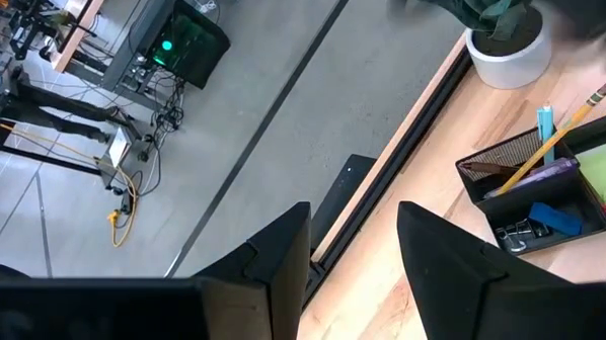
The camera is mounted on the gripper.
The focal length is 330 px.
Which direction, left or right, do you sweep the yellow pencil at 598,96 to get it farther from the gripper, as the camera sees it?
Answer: Right.
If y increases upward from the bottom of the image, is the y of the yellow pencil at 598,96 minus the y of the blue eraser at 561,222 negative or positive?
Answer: Positive.
